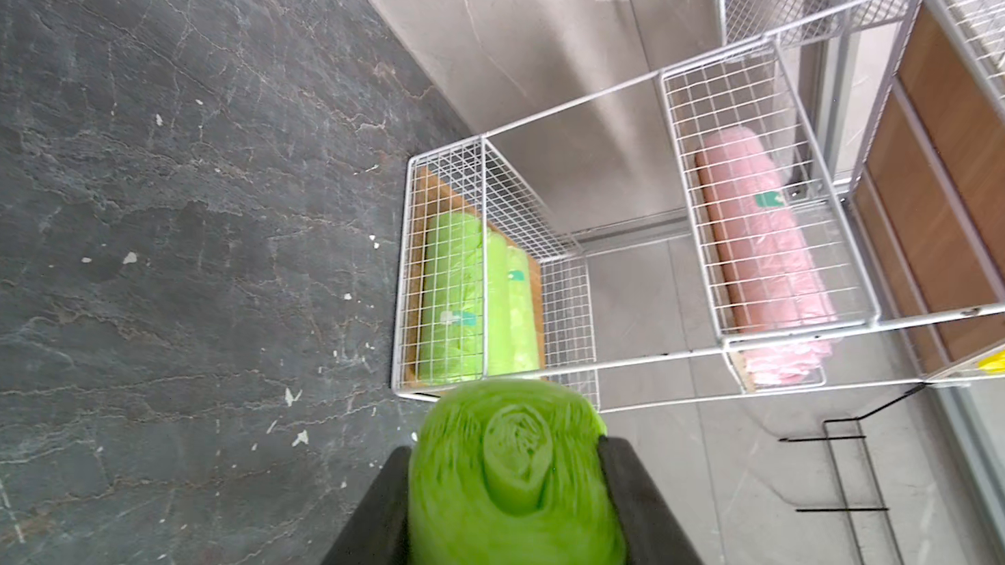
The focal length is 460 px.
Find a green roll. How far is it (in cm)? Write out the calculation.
Position in the image: (518, 544)
Endpoints: (409, 511), (614, 511)
Apparent span = 614 − 409 = 205 px
Real span ≈ 3.4 cm
Distance from the camera = focal length × real span / apparent span = 460 × 3.4 / 205 = 7.6 cm
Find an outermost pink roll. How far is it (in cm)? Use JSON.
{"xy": [778, 288], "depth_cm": 26.9}
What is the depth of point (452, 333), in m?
0.353
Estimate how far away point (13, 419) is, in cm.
16.8
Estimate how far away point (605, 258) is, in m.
0.868
